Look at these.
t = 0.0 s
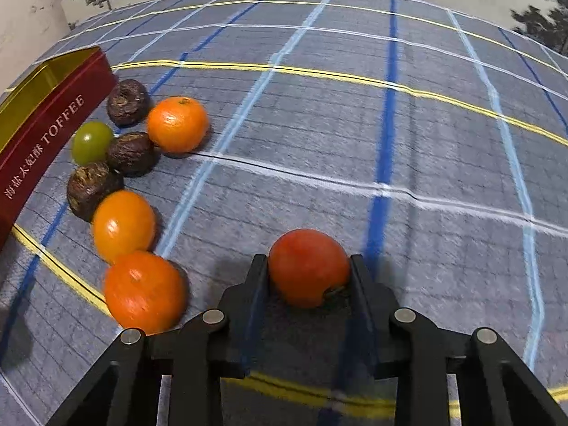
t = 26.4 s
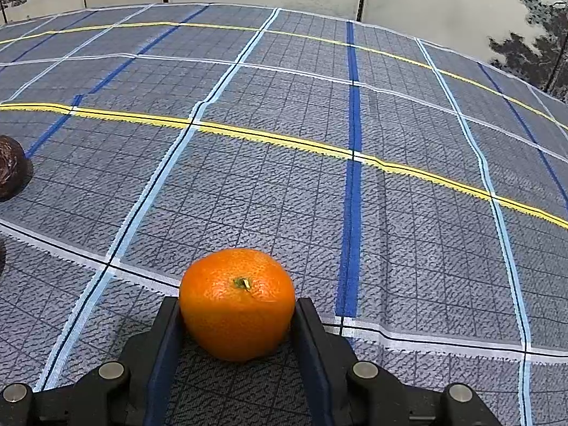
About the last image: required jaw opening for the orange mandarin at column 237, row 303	38 mm.
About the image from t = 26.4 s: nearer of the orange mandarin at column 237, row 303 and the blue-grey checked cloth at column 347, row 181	The orange mandarin.
